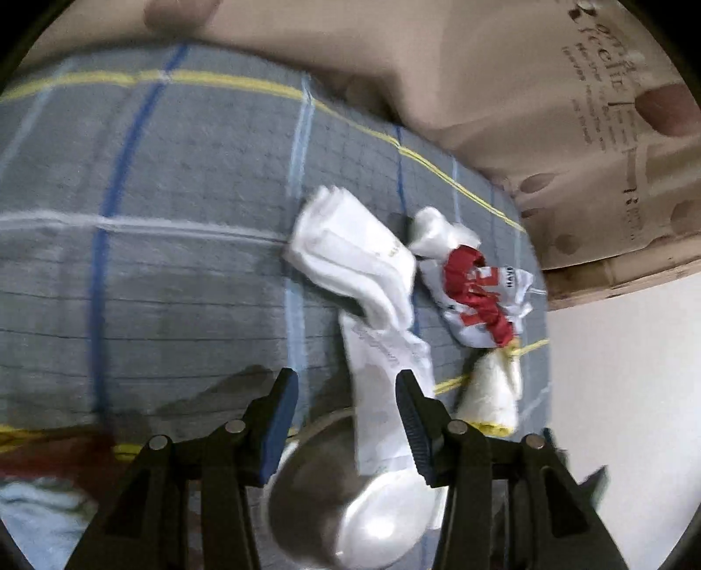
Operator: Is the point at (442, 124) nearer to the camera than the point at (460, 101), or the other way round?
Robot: The point at (460, 101), by the look of it.
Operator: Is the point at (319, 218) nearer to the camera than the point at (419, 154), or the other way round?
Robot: The point at (319, 218), by the look of it.
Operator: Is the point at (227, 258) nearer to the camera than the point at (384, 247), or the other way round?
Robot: The point at (227, 258), by the look of it.
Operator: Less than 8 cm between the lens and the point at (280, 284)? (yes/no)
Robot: no
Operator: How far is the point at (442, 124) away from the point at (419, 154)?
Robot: They're about 4.6 cm apart.
